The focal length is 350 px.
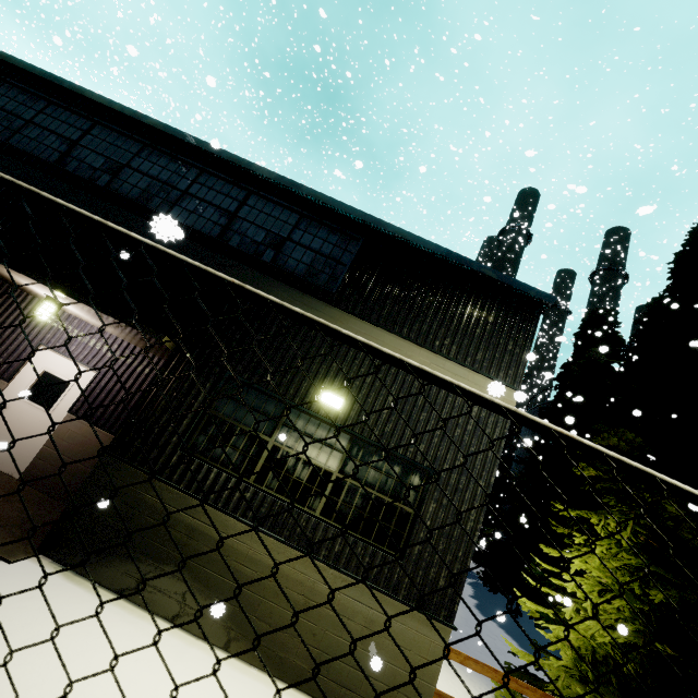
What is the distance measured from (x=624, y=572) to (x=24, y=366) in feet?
44.8

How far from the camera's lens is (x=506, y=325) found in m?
7.00

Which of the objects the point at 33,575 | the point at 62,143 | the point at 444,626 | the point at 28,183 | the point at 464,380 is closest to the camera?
the point at 33,575

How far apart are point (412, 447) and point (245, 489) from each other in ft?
9.29

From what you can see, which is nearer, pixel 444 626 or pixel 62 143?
pixel 444 626

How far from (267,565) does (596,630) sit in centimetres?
662

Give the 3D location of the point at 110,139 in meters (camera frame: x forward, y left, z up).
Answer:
(7.73, 5.28, 4.65)

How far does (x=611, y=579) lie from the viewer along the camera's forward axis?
707 centimetres

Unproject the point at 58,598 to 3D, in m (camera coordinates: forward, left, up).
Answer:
(4.36, 3.63, -3.11)

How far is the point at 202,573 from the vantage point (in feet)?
16.8

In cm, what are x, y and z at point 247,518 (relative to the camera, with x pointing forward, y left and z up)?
(542, 158, -263)

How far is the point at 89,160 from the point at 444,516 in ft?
32.8

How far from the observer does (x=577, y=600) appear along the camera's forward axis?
306 inches

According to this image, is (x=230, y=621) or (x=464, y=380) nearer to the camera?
(x=230, y=621)

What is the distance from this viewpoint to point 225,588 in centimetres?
510

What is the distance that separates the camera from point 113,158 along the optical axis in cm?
757

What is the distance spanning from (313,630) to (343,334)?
5.75 metres

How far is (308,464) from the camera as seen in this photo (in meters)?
5.91

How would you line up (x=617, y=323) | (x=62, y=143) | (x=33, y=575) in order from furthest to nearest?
(x=617, y=323), (x=62, y=143), (x=33, y=575)

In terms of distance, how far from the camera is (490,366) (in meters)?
6.67

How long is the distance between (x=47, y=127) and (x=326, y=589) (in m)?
10.8

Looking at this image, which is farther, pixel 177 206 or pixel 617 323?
pixel 617 323

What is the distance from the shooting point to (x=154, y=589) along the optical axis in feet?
16.4
